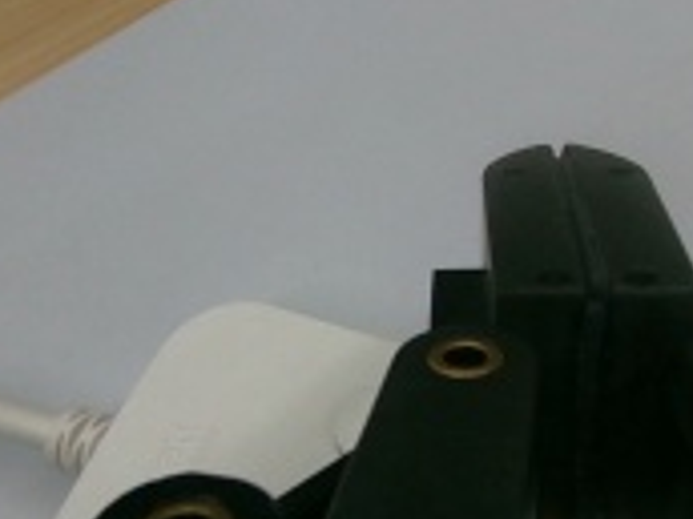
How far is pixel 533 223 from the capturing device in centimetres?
9.4

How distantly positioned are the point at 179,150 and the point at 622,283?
18.1 cm

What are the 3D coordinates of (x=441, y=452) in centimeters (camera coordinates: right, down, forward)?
(0.7, 1.4, 6.5)

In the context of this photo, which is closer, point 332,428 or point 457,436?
point 457,436

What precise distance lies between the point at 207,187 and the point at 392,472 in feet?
0.59

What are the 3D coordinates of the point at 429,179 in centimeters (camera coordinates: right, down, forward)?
(2.1, -2.0, 22.3)

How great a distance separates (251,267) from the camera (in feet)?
0.72

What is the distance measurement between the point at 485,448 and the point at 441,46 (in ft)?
0.65

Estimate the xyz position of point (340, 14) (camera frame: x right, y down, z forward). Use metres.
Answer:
(-0.001, -0.073, 0.263)

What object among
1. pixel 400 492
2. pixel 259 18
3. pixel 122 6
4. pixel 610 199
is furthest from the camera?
pixel 122 6

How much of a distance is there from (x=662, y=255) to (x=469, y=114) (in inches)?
5.96

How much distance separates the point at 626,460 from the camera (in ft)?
0.27

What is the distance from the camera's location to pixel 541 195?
10.0 centimetres

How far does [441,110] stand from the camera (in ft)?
0.77

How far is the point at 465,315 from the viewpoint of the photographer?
3.61 inches

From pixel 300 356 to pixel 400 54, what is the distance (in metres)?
0.11

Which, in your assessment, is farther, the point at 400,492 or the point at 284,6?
the point at 284,6

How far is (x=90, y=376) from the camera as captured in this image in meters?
0.21

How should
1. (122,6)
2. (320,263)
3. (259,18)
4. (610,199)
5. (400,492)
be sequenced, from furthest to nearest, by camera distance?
(122,6)
(259,18)
(320,263)
(610,199)
(400,492)

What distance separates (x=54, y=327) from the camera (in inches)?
8.76

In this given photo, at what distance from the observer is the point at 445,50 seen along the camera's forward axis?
0.25 meters

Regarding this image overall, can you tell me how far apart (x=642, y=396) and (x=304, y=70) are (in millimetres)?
188
